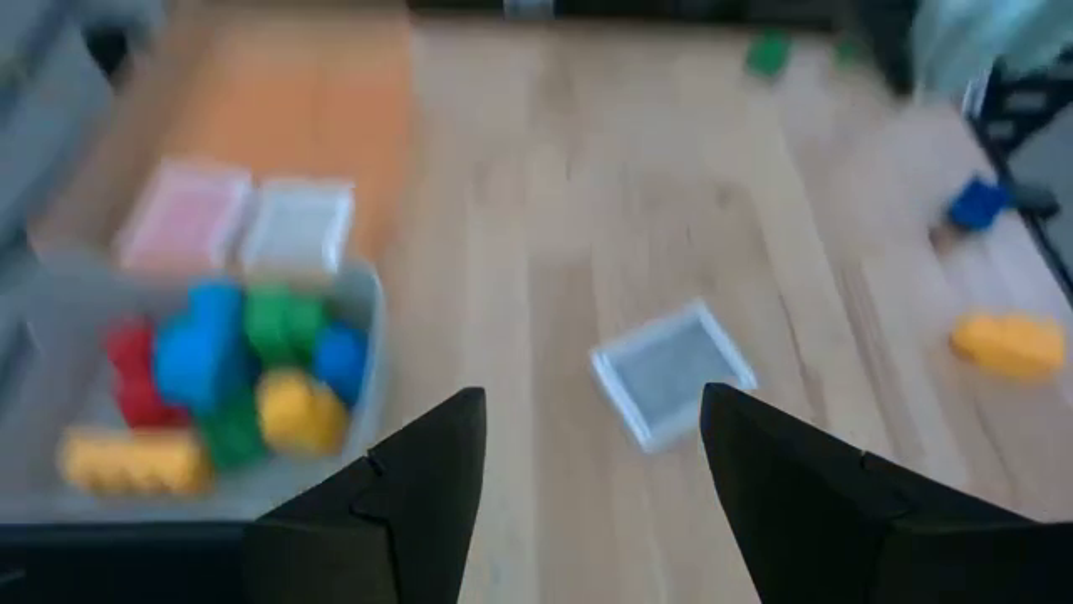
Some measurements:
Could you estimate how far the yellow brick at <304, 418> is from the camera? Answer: Maybe 28 cm.
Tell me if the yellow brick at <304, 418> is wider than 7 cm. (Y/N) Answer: N.
